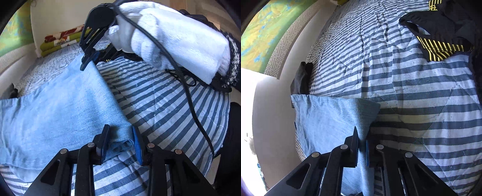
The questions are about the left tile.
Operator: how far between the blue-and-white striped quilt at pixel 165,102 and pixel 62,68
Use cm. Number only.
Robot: 36.7
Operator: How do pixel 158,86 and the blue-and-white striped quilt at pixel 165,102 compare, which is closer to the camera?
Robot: blue-and-white striped quilt at pixel 165,102
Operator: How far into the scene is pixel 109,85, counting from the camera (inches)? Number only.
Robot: 7.7
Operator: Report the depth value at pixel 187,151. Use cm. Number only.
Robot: 9.3
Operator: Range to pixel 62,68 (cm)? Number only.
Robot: 29.3
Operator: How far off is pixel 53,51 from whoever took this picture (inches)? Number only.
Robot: 34.7
